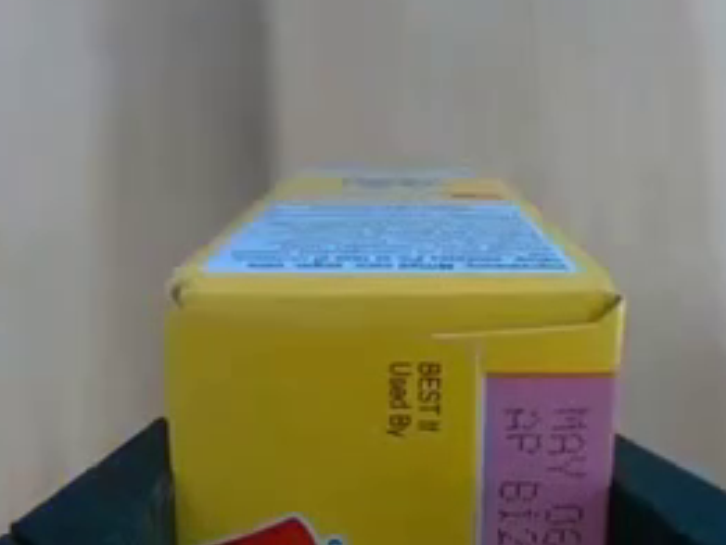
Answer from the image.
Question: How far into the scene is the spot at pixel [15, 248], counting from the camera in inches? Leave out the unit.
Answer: 12.3

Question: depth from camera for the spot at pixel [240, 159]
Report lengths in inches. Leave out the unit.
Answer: 12.9

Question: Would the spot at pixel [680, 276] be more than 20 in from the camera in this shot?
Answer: No.

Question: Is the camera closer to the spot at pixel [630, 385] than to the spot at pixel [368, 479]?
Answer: No.

